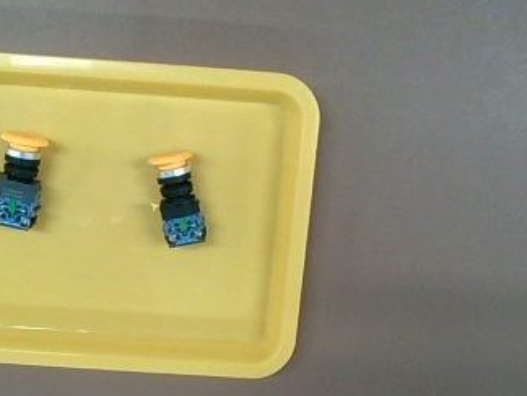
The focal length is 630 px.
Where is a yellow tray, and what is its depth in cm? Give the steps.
Pixel: (88, 290)
Endpoints: (97, 367), (118, 61)
Span in the image = √((118 − 97)² + (367 − 61)²) = 307 px
Real span ≈ 26.4 cm
Distance = focal length × real span / span in the image = 630 × 26.4 / 307 = 54.2 cm
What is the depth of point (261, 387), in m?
0.60
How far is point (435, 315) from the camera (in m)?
0.58
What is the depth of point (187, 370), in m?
0.57
